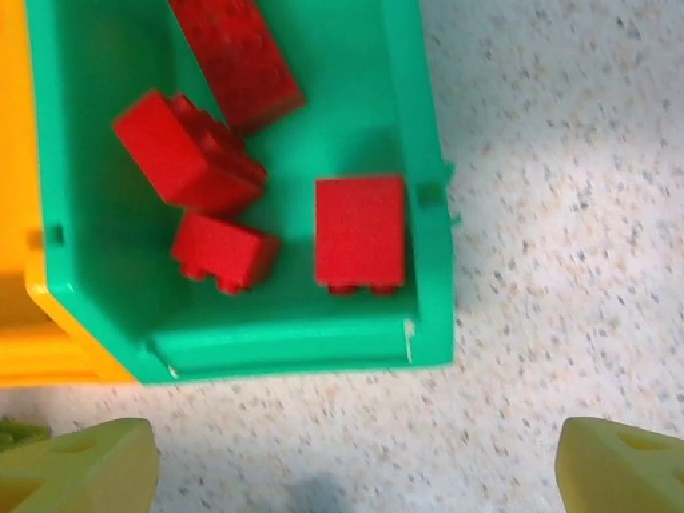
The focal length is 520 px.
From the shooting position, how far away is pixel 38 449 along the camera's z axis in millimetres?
77

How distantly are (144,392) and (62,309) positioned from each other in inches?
3.36

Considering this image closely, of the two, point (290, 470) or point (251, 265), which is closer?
point (251, 265)

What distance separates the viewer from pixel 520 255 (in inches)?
8.25

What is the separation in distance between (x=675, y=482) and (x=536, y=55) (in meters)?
0.183

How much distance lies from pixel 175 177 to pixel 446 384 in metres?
0.133

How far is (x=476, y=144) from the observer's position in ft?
0.698

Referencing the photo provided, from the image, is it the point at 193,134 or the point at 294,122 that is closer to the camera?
the point at 193,134

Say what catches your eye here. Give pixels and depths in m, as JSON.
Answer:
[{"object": "green bin", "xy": [433, 124], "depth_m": 0.140}]

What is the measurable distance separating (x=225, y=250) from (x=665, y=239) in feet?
0.554

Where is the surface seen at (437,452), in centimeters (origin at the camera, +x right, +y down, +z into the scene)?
(3.9, 8.1, 21.6)

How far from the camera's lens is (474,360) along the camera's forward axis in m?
0.213

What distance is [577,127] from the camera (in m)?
0.205

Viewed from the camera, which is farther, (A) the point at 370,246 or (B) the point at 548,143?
(B) the point at 548,143

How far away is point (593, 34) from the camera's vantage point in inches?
8.02

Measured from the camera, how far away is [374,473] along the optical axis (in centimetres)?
22.1

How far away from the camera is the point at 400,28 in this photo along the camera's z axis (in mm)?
142

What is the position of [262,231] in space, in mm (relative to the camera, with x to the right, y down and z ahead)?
(-34, -11, 227)
